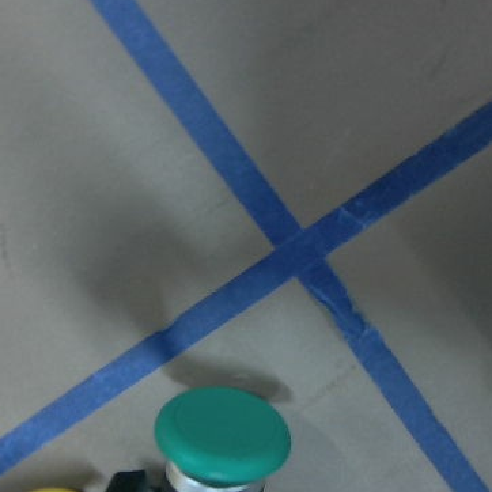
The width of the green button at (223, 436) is 2.6 cm.
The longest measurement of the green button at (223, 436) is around 3.7 cm.
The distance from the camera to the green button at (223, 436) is 17.1 cm.
